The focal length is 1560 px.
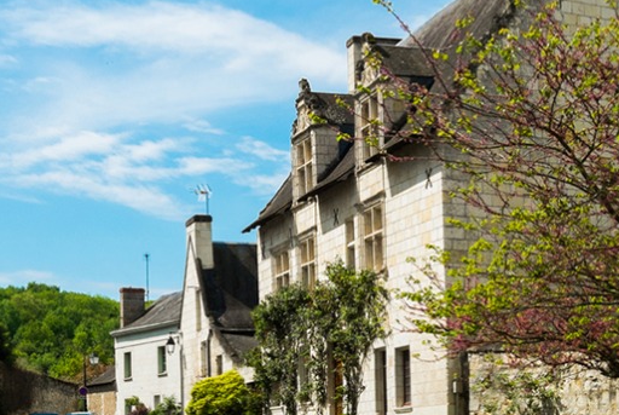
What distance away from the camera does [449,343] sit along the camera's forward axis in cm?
1867

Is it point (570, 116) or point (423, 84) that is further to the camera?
point (423, 84)

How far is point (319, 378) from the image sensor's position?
123 feet

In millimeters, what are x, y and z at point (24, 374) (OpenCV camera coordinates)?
(-11436, 6692, 63033)

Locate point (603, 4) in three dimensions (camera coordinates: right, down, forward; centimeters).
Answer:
(628, -433, 3309)

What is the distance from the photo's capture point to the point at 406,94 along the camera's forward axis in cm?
1692

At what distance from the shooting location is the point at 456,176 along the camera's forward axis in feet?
102

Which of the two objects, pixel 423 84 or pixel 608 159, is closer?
pixel 608 159

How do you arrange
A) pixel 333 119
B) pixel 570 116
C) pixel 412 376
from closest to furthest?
pixel 570 116
pixel 412 376
pixel 333 119

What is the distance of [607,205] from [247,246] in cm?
4172

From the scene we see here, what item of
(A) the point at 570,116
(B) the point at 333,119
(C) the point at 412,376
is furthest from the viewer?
(B) the point at 333,119

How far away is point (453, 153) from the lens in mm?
32068

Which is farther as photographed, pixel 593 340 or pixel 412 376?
pixel 412 376

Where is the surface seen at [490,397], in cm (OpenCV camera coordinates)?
(327, 343, 2837)

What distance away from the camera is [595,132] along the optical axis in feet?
50.9

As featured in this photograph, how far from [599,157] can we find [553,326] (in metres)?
2.13

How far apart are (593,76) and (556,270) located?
201 centimetres

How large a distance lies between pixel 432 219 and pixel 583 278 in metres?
15.7

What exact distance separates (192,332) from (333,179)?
19.5m

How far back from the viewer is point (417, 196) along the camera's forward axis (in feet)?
107

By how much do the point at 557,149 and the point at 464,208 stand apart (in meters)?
15.6

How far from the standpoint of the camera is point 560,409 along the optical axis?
86.4 feet

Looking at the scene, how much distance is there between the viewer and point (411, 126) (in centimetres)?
1769
